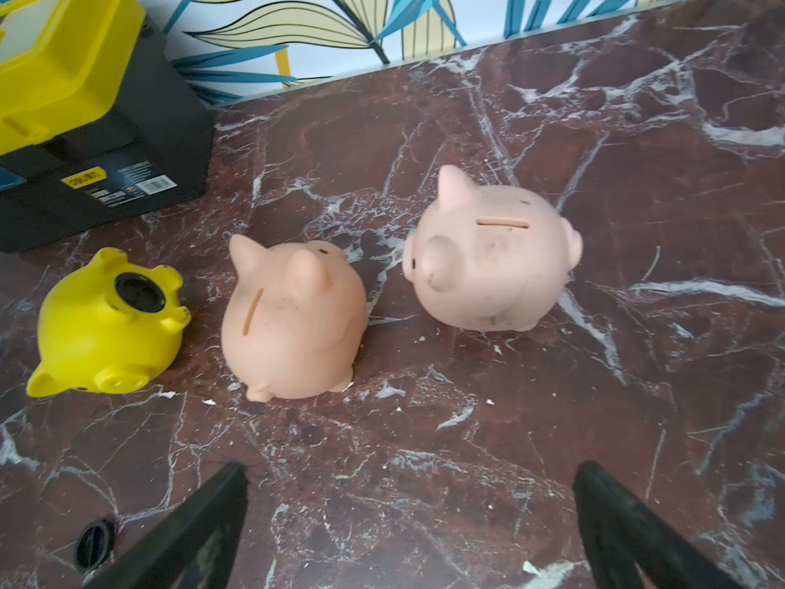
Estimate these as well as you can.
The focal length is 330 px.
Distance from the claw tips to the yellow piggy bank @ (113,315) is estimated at 30.3 centimetres.
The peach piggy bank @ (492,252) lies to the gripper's right.
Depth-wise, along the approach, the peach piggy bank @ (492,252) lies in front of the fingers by 13.1 centimetres.
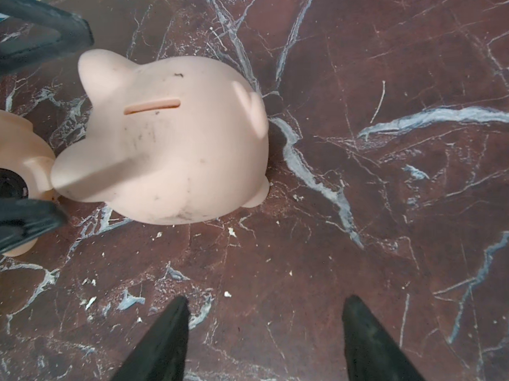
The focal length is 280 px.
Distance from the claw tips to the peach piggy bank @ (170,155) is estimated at 8.1 centimetres.
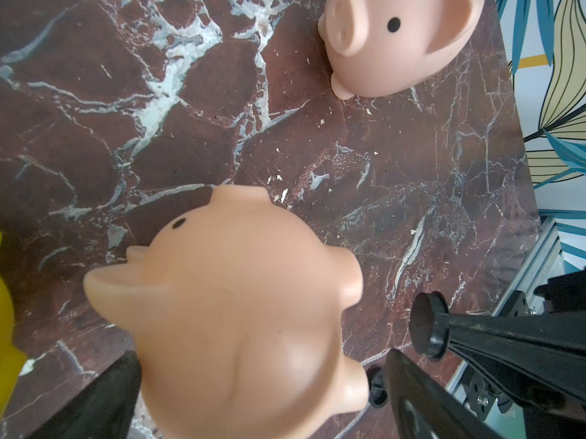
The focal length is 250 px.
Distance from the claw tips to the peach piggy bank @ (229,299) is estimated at 2.8 centimetres.
